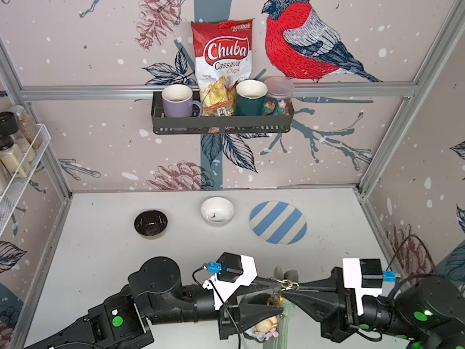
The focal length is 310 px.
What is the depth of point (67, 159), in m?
1.162
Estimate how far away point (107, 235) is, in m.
1.104
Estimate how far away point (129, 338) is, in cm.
44.3
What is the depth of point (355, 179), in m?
1.268
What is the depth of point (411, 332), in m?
0.464
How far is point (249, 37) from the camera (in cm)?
83.5
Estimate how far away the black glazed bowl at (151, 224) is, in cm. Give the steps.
Edge pixels: (134, 224), (168, 224)
Physical size ≈ 11.5 cm
Size in the image = 168 − 134 = 34 px
Distance from the camera = focal length × physical size ÷ size in the image = 310 × 11.5 ÷ 34 = 104.9 cm
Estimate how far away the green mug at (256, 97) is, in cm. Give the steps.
Edge pixels: (256, 79), (256, 115)
Physical size ≈ 9.8 cm
Size in the image = 115 − 79 = 36 px
Distance from the camera = focal length × physical size ÷ size in the image = 310 × 9.8 ÷ 36 = 84.4 cm
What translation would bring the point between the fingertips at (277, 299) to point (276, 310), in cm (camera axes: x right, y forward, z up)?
-0.8, -2.3, -1.2
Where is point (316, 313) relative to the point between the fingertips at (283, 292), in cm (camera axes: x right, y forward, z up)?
5.3, 0.1, -3.4
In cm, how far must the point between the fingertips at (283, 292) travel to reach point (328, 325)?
8.3
